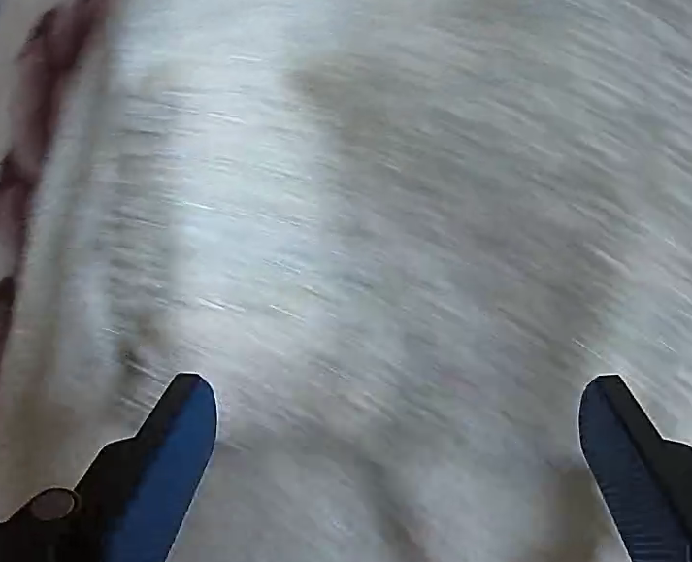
depth to the spot at column 589, row 306	150 mm
the spot at column 82, row 511-to-spot at column 195, row 428 depth gap	34 mm
the spot at column 546, row 181 camera distance	158 mm
the spot at column 68, row 18 depth (from camera)	301 mm
